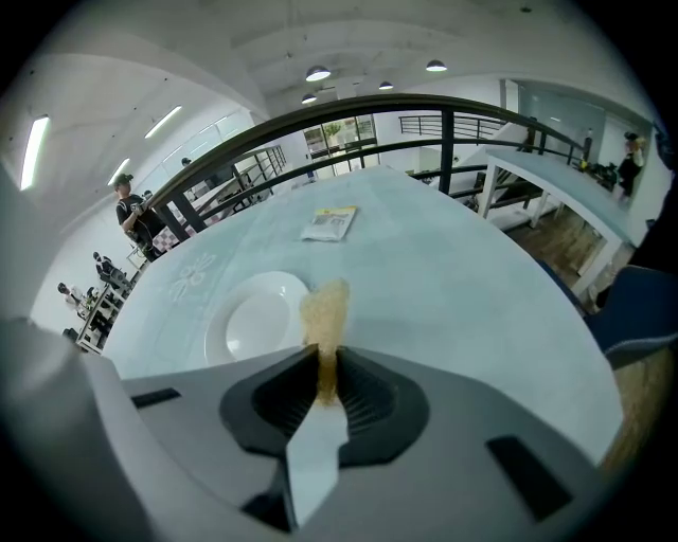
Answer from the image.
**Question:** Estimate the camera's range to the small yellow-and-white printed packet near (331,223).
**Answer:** about 11.5 inches

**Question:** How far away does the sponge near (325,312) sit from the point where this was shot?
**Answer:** about 4.4 inches

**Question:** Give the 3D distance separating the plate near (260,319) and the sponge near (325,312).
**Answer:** about 4.8 inches

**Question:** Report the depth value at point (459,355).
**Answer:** about 4.3 inches

